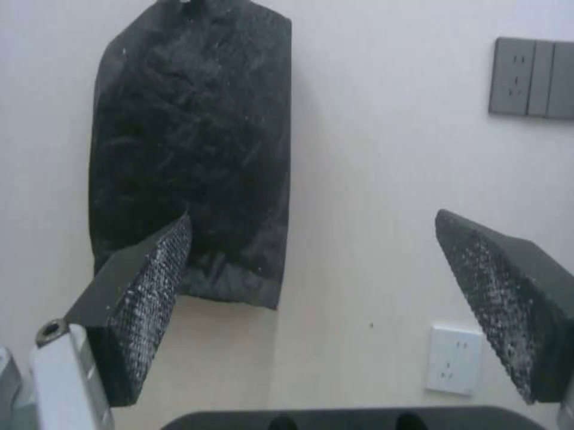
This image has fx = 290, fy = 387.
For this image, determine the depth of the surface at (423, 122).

44.5 cm

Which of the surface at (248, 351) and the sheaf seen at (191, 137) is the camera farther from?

the surface at (248, 351)

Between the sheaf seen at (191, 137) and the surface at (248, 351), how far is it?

28.9 cm

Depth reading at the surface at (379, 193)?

46.2 cm

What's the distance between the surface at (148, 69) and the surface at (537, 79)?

56.2 cm

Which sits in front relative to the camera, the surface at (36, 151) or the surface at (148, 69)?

the surface at (148, 69)

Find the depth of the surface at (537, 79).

42.7 cm

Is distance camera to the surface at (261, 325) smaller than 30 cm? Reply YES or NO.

NO

